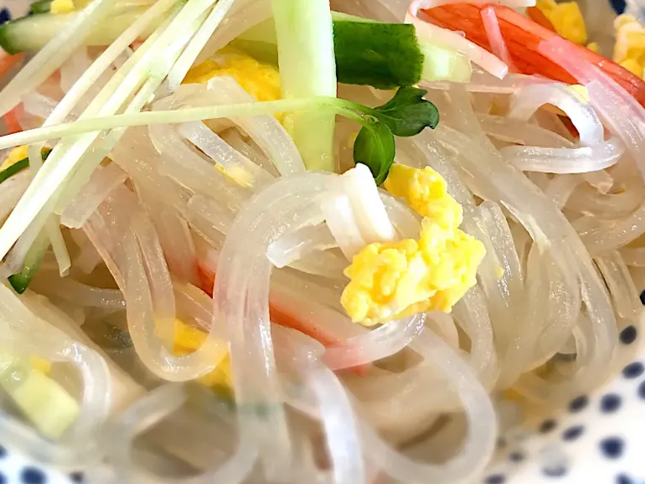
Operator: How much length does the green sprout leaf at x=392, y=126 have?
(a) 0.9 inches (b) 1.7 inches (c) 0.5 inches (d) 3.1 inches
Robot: (c)
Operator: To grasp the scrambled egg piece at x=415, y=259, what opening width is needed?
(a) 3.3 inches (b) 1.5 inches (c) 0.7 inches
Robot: (c)
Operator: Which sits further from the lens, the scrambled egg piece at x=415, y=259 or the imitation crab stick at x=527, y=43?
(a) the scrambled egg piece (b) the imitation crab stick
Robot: (b)
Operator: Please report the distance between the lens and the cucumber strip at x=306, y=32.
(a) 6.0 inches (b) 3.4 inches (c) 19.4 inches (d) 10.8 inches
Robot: (a)
